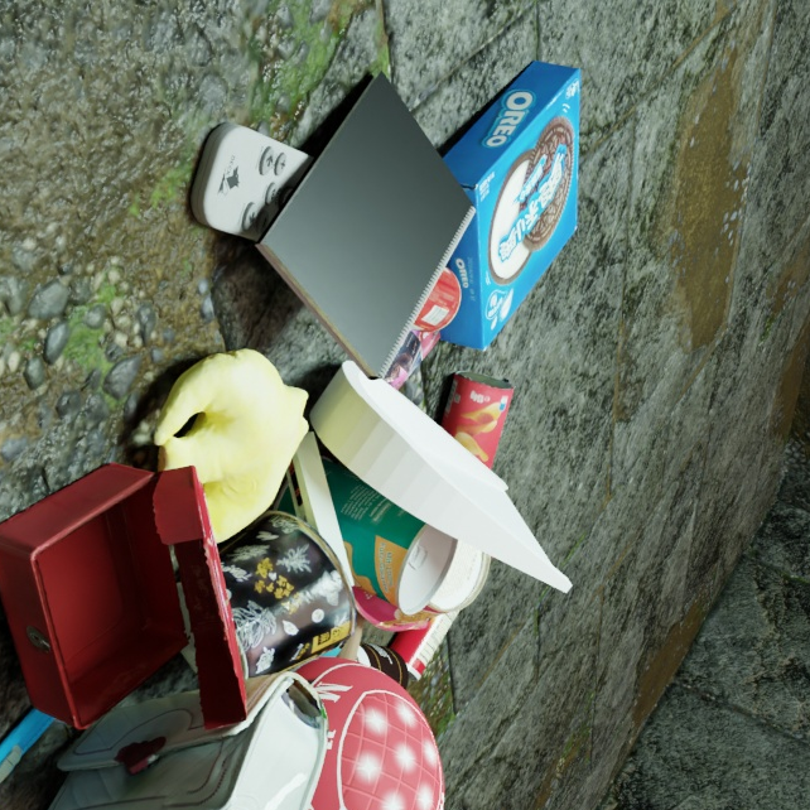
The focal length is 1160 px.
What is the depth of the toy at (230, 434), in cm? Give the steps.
Opposite edges: (159, 469), (280, 376)
Real size across the line of sight: about 12.0 cm
Size in the image = sqrt((280 - 159)^2 + (469 - 376)^2) = 153 px
Distance from the camera = focal length * real size / size in the image = 1160 * 12.0 / 153 = 91.0 cm
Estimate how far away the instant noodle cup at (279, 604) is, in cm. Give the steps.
Opposite edges: (269, 511), (304, 661)
Real size across the line of sight: about 13.0 cm
Size in the image = sqrt((304 - 269)^2 + (661 - 511)^2) = 154 px
Distance from the camera = focal length * real size / size in the image = 1160 * 13.0 / 154 = 97.9 cm
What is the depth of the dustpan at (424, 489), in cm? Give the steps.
Opposite edges: (323, 392), (571, 585)
Real size across the line of sight: about 28.7 cm
Size in the image = sqrt((571 - 323)^2 + (585 - 392)^2) = 314 px
Distance from the camera = focal length * real size / size in the image = 1160 * 28.7 / 314 = 106.0 cm
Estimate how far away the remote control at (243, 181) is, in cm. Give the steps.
Opposite edges: (265, 135), (223, 232)
Real size across the line of sight: about 7.9 cm
Size in the image = sqrt((265 - 223)^2 + (232 - 135)^2) = 106 px
Distance from the camera = focal length * real size / size in the image = 1160 * 7.9 / 106 = 86.5 cm
